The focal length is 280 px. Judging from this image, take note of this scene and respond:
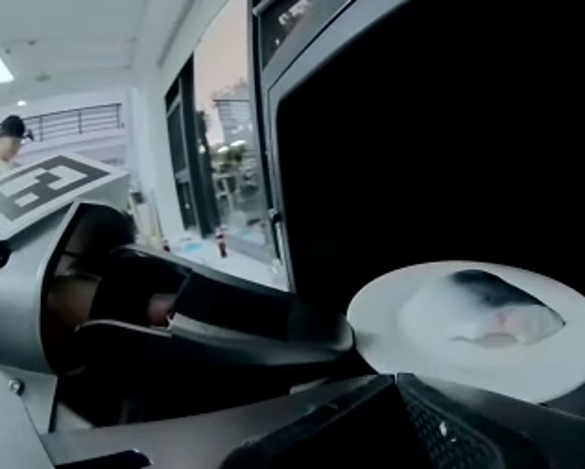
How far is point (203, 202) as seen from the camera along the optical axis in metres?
3.047

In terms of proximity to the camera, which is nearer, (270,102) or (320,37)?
(320,37)

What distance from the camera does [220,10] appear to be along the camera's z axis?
1695 mm

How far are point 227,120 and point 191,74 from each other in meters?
0.992

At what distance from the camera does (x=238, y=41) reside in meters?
1.597

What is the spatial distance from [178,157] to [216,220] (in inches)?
44.68

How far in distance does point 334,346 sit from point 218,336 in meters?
0.047

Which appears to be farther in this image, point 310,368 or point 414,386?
point 310,368

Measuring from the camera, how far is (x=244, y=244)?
2287 mm

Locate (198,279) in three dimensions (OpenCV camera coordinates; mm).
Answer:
(-35, 16, 106)

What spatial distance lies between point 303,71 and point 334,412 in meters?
0.148

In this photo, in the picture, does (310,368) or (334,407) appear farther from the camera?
(310,368)

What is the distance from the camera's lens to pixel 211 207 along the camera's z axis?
295.8cm

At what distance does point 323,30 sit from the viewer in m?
0.106

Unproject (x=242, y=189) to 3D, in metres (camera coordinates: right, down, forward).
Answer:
(-0.357, -0.316, 2.051)

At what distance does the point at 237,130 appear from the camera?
188.8 centimetres

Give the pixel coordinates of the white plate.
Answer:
(392, 324)

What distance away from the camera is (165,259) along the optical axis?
10.9 cm
